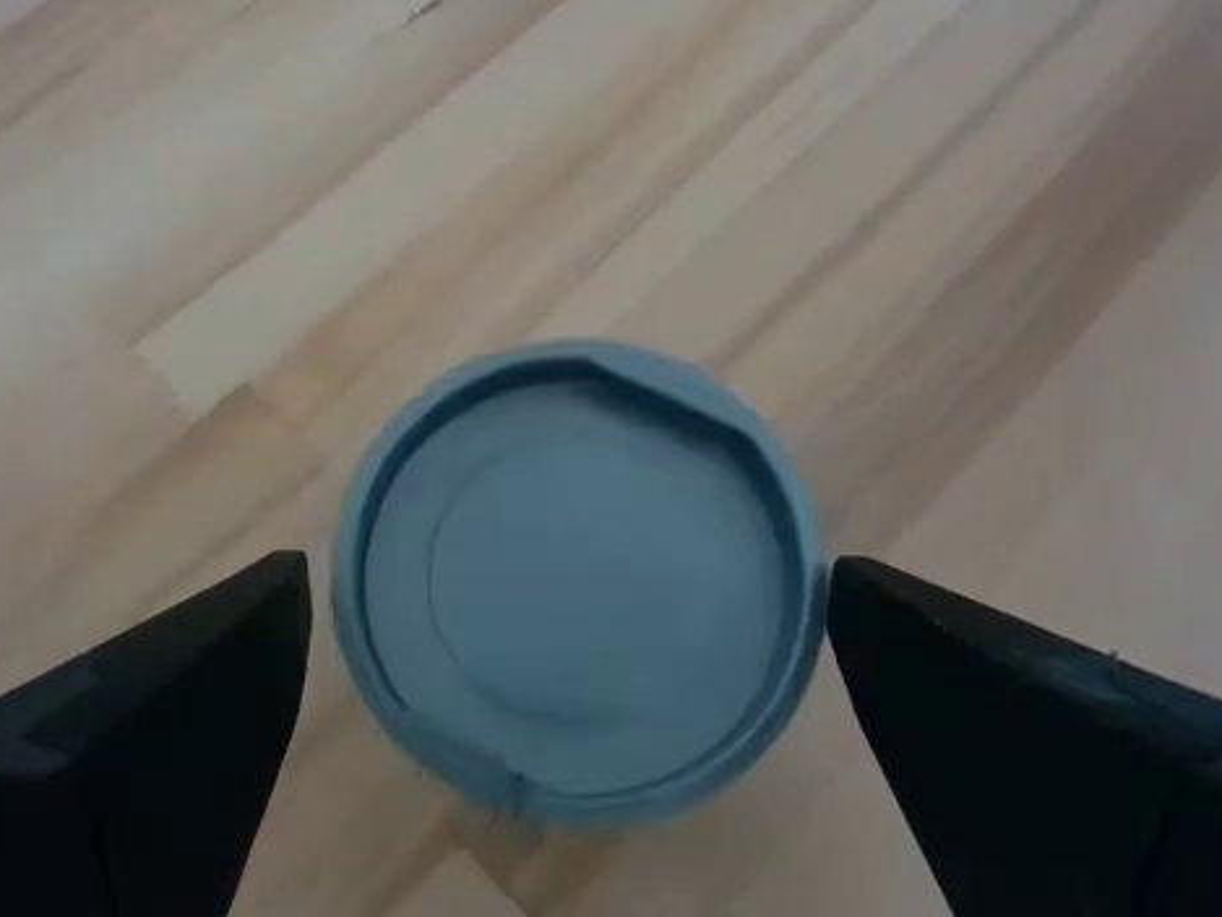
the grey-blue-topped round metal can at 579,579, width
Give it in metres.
~0.064 metres
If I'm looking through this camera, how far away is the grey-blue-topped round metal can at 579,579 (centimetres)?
~11.1 centimetres
